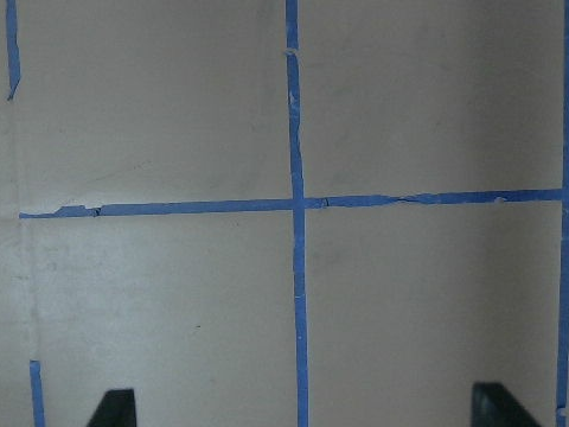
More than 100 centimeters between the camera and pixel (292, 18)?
No
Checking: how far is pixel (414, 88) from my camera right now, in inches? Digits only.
18.9
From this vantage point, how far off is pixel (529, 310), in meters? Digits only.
0.510
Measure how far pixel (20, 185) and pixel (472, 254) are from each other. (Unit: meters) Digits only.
0.408
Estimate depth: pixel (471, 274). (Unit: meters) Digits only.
0.504
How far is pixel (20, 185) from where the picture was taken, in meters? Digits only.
0.481
